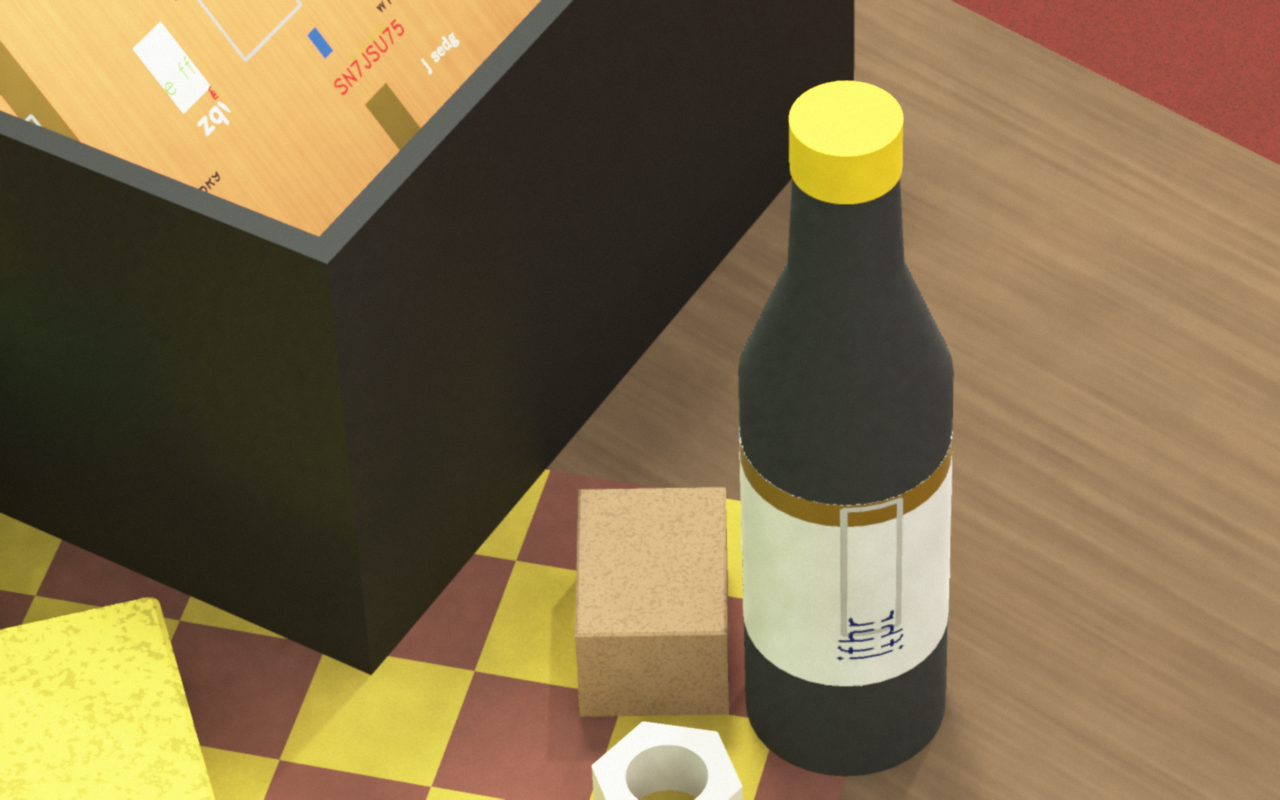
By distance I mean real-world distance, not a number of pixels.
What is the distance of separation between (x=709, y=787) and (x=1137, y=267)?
0.28 m

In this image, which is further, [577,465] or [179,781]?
[577,465]

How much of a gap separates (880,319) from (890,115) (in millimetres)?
61

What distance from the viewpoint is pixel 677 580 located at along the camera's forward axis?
135.9 centimetres

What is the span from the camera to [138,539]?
1.41 meters

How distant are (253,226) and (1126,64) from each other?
53.65 inches

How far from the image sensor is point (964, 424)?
1.46 m

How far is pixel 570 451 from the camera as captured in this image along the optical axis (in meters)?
1.45

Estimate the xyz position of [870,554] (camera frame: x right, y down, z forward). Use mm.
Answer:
(65, 43, 1286)

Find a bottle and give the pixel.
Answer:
[845, 461]

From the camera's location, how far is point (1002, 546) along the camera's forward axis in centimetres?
141.6

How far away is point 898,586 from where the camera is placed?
129.9cm

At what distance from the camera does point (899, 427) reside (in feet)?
4.12

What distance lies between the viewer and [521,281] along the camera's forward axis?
1381mm

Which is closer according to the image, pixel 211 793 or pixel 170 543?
pixel 211 793

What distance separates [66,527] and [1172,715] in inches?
13.63

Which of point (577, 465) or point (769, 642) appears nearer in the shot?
point (769, 642)

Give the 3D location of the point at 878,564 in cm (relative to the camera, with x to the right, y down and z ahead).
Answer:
(6.7, 4.6, 128.9)
